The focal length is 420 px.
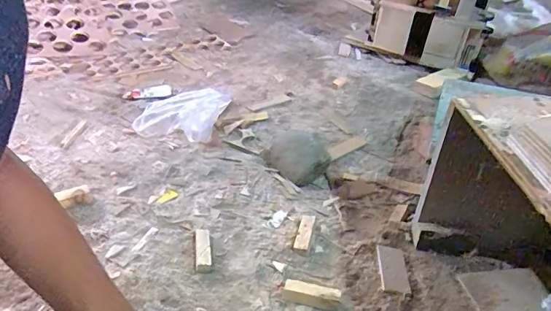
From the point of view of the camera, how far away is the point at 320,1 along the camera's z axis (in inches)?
71.55

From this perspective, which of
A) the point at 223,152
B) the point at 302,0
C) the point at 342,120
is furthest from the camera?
the point at 302,0

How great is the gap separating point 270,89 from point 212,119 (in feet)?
0.976

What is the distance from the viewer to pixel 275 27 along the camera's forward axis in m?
1.488

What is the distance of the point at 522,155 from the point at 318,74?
0.824 metres

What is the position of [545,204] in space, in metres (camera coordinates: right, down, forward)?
(0.241, 0.043, 0.370)

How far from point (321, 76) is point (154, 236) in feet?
2.399

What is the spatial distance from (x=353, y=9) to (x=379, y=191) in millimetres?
932

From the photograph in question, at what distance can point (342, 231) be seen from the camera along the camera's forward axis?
69.3 centimetres

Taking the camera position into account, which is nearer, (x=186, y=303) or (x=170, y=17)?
(x=186, y=303)

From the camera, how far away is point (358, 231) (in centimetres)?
69.7

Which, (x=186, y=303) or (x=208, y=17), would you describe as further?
(x=208, y=17)

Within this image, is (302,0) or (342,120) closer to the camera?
(342,120)

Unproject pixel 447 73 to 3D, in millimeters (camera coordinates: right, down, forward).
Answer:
(455, -217, 1099)

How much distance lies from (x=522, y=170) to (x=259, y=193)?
45.0cm

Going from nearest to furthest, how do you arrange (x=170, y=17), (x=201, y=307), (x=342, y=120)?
(x=201, y=307) → (x=342, y=120) → (x=170, y=17)

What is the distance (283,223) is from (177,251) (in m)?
0.179

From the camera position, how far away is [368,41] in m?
1.291

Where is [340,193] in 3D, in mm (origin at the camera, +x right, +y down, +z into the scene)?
(122, 70, 780)

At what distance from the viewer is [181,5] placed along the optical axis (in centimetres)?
168.1

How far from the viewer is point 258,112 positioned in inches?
40.30

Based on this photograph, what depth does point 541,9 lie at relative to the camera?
1275 mm

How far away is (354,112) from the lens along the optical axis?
3.441 ft
